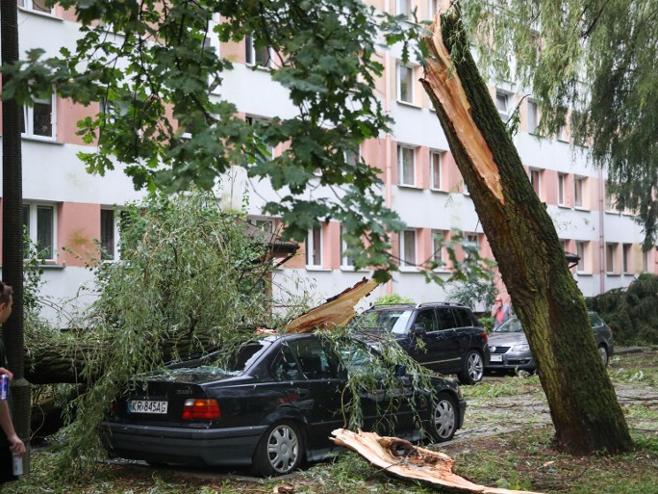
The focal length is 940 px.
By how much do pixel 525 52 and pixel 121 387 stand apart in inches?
277

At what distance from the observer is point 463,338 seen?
20750 mm

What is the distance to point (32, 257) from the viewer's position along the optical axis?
14.3 metres

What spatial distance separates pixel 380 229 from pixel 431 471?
4412mm

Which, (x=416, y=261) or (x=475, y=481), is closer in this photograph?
(x=475, y=481)

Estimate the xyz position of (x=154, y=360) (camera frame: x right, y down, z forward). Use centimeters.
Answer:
(-176, 114, 943)

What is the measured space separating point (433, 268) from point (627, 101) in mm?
19054

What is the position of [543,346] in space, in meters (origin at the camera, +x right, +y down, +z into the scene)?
(2.27, 1.05, 9.98)

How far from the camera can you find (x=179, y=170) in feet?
16.0

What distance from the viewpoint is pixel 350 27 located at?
5.47 meters

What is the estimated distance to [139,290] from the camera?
9.51 meters

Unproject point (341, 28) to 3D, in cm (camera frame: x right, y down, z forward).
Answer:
(7, -125, 538)

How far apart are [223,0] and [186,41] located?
3.12ft

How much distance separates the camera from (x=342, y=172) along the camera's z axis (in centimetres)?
523

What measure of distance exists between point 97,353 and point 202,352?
110 cm

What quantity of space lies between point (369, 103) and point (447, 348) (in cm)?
1517

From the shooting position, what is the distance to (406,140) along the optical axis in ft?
112

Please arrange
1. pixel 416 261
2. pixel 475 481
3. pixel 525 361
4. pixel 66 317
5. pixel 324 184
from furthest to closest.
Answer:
pixel 416 261
pixel 525 361
pixel 66 317
pixel 475 481
pixel 324 184

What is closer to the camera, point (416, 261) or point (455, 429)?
point (455, 429)

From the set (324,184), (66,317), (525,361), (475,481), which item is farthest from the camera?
(525,361)

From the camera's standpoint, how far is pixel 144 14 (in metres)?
6.93

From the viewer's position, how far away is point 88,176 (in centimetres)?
2293

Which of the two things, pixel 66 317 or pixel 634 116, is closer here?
pixel 66 317
